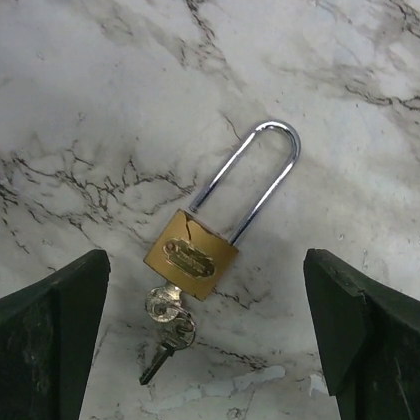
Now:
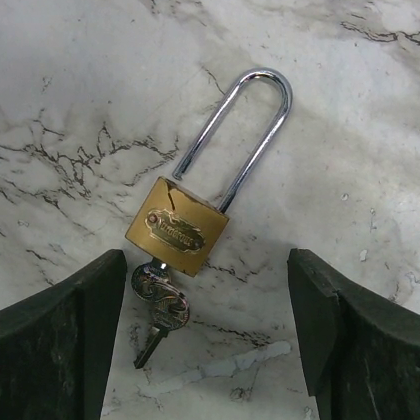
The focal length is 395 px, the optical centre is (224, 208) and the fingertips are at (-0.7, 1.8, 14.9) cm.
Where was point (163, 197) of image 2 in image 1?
[181, 227]
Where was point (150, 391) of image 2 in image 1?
[152, 407]
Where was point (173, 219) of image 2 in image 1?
[189, 248]
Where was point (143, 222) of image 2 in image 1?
[161, 249]
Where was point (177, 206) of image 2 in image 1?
[193, 236]
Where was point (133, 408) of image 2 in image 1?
out of view
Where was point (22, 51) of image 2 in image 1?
[62, 88]
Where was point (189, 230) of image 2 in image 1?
[202, 258]
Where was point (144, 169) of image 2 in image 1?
[163, 200]
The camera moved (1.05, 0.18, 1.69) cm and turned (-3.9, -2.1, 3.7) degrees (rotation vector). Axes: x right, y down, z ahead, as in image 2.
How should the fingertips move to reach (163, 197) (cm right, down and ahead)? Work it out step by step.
Match in image 1: (181, 227)
Lens distortion: small
Corrected for the turn = (181, 227) rotated by (3.9, 2.1, -3.7) degrees = (196, 202)
Shift in x = 196 − 163 = 33 px
Pixels from centre = 196 − 224 = -28 px
Depth = (focal length × move right − pixels from centre × move ahead) / shift = (395 × 1.05 − (-28) × 1.69) / 33 = (414.75 − (-47.32)) / 33 = 462.07 / 33 = 14.0 cm
Right of the camera = (x − centre x) × depth / focal length = (163 − 224) × 14.0 / 395 = -2.2 cm
Down from the camera = (y − centre y) × depth / focal length = (197 − 208) × 14.0 / 395 = -0.4 cm
Offset = (right, down, depth) − fingertips = (-2.2, -0.4, 14.0) − (-0.7, 1.8, 14.9) = (-1.5, -2.2, -0.9) cm
Between the fingers? no
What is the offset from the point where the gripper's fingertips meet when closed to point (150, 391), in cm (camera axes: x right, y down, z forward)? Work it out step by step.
Match in image 1: (152, 407)
Lens distortion: small
Corrected for the turn = (152, 407) rotated by (3.9, 2.1, -3.7) degrees = (181, 377)
Shift in x = 181 − 150 = 31 px
Pixels from centre = 181 − 224 = -43 px
Depth = (focal length × move right − pixels from centre × move ahead) / shift = (395 × 1.05 − (-43) × 1.69) / 31 = (414.75 − (-72.67)) / 31 = 487.42 / 31 = 15.7 cm
Right of the camera = (x − centre x) × depth / focal length = (150 − 224) × 15.7 / 395 = -2.9 cm
Down from the camera = (y − centre y) × depth / focal length = (391 − 208) × 15.7 / 395 = 7.3 cm
Offset = (right, down, depth) − fingertips = (-2.9, 7.3, 15.7) − (-0.7, 1.8, 14.9) = (-2.2, 5.5, 0.8) cm
Between the fingers? no
